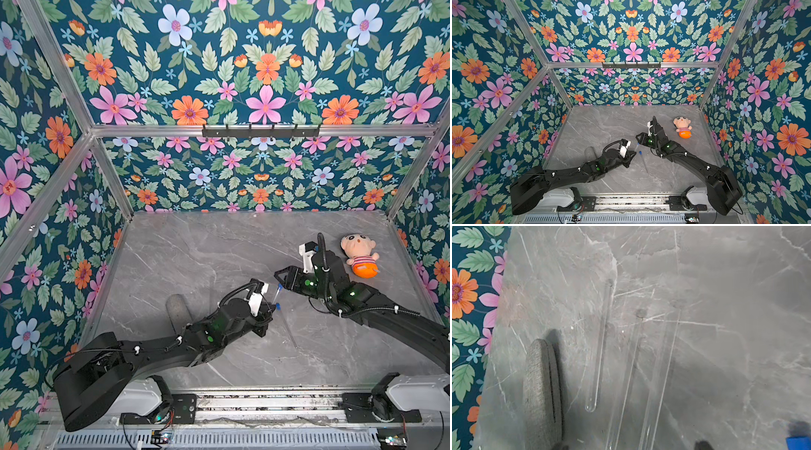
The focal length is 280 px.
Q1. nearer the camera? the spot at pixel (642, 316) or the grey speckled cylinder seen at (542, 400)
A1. The spot at pixel (642, 316)

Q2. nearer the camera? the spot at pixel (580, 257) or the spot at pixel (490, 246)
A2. The spot at pixel (580, 257)

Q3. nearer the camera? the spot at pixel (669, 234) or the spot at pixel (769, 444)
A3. The spot at pixel (769, 444)

